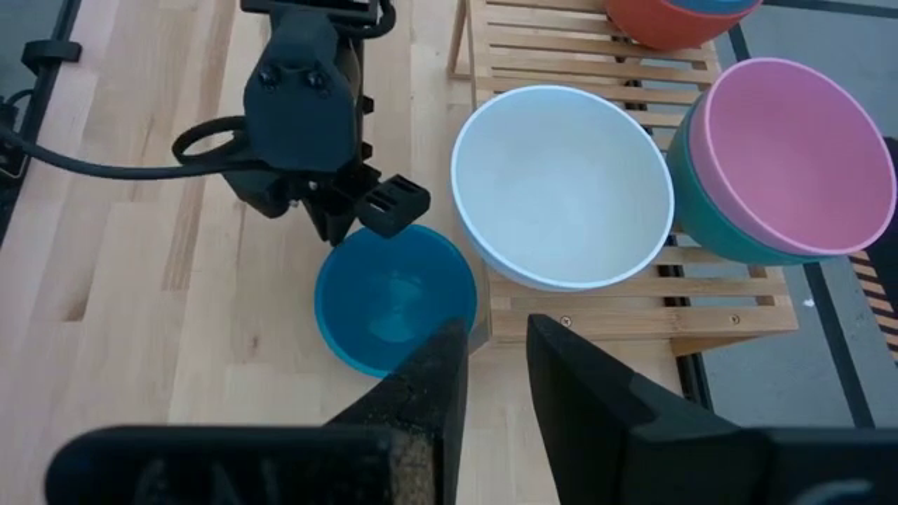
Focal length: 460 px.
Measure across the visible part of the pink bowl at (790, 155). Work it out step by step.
Physical size ≈ 14.4 cm
Edge pixels: (716, 84), (872, 240)
Size in pixels = √((872 - 716)² + (240 - 84)²) = 221 px
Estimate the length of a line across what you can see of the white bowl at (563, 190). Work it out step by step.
Physical size ≈ 14.8 cm
Edge pixels: (452, 188), (671, 188)
Size in pixels = 671 - 452 = 219 px
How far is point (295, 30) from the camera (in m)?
0.240
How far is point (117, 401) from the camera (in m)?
0.425
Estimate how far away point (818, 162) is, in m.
0.341
